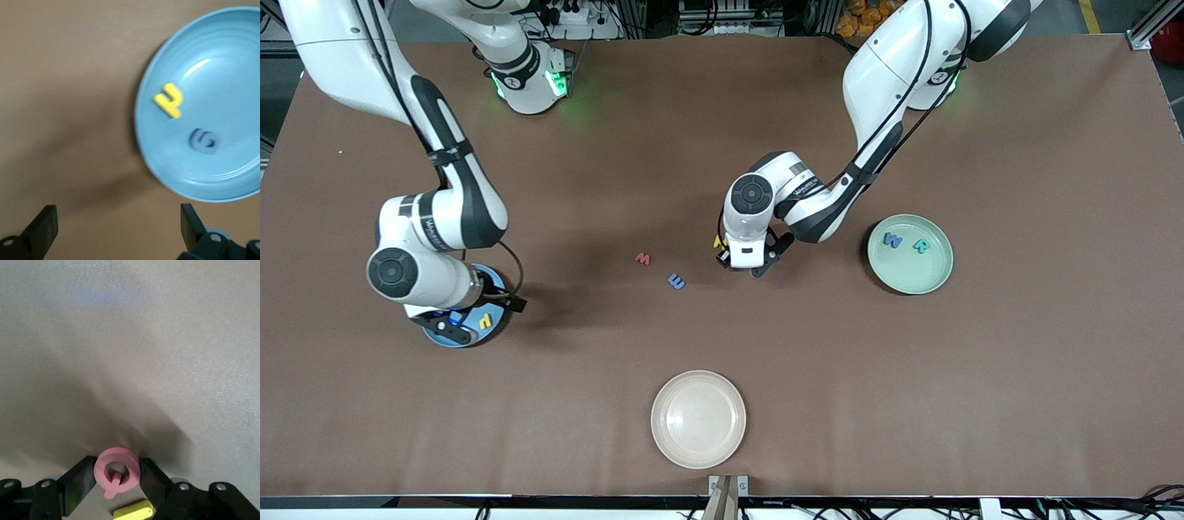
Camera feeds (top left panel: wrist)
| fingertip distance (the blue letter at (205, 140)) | 12.1 centimetres |
